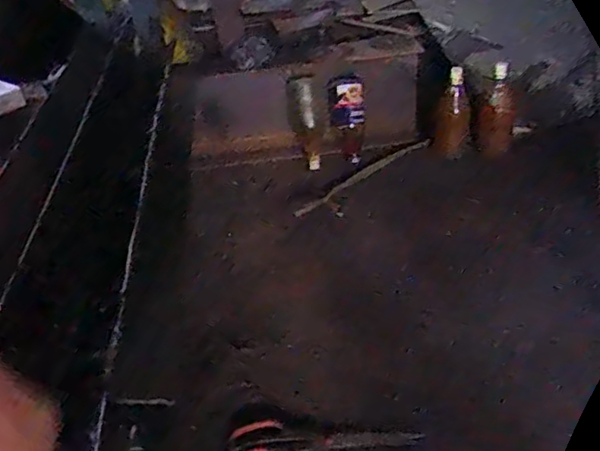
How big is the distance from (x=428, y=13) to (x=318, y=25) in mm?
255

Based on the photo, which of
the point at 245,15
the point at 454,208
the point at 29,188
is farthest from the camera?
the point at 245,15

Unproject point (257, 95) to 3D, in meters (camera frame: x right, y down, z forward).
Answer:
(-0.084, -0.259, 1.209)

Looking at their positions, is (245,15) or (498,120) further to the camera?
(245,15)

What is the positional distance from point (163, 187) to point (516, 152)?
0.649 metres

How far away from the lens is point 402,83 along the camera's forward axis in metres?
1.137

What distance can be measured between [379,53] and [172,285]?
1.952 ft

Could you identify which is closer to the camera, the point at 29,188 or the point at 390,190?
the point at 29,188

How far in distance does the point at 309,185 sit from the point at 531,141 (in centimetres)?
43.0

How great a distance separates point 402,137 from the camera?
118.9 centimetres

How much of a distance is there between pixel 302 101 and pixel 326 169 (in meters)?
0.145

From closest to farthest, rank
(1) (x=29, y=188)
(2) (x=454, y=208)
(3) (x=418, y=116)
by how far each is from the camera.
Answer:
(1) (x=29, y=188) → (2) (x=454, y=208) → (3) (x=418, y=116)

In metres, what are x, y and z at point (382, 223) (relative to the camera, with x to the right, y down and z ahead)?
(0.145, -0.003, 1.066)

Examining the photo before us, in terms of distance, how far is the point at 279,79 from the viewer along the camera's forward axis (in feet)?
3.889

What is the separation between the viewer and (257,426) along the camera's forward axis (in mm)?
728

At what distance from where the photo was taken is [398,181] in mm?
1121

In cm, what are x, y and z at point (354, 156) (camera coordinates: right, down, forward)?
(10.7, -13.7, 119.8)

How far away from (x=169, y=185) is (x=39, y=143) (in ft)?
1.058

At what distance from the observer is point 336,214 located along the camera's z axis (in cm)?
109.6

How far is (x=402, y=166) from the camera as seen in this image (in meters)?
1.151

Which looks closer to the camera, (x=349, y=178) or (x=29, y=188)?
(x=29, y=188)

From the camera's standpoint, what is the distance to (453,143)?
1.156 metres

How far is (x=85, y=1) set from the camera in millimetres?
1079
